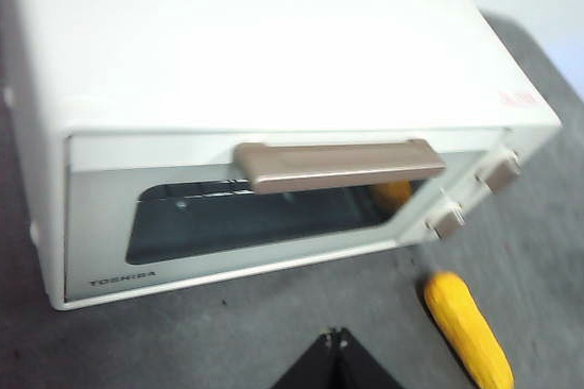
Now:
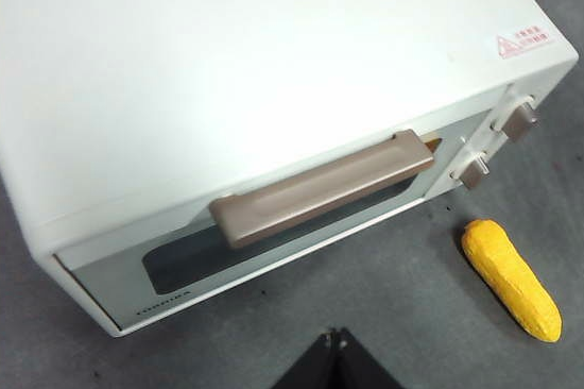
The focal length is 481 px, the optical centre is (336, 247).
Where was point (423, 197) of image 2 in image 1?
[395, 240]
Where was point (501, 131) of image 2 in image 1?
[484, 182]
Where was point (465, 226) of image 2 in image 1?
[429, 278]
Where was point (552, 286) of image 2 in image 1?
[502, 352]
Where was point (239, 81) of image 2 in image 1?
[280, 49]
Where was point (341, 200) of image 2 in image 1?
[360, 177]
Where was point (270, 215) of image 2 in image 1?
[293, 170]
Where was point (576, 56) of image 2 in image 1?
[557, 124]
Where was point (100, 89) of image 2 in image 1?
[147, 12]
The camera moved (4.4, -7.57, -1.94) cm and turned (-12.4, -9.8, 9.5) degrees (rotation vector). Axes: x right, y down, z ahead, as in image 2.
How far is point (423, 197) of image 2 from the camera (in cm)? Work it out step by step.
Same point in image 1: (395, 240)
Lens distortion: small
Corrected for the turn = (395, 240) rotated by (12.4, 9.8, -9.5) degrees = (473, 114)
Parallax in y = 114 - 197 = -83 px
Pixels from centre = 114 - 247 = -133 px
Depth = (focal length * move down - pixels from centre * move ahead) / parallax = (481 * (-7.57) - (-133) * (-1.94)) / (-83) = (-3641.17 - 258.02) / (-83) = -3899.19 / (-83) = 47.0 cm
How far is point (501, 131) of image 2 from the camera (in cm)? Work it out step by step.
Same point in image 1: (484, 182)
Lens distortion: small
Corrected for the turn = (484, 182) rotated by (12.4, 9.8, -9.5) degrees = (569, 27)
Parallax in y = 27 - 131 = -104 px
Pixels from centre = 27 - 247 = -220 px
Depth = (focal length * move down - pixels from centre * move ahead) / parallax = (481 * (-7.57) - (-220) * (-1.94)) / (-104) = (-3641.17 - 426.8) / (-104) = -4067.97 / (-104) = 39.1 cm
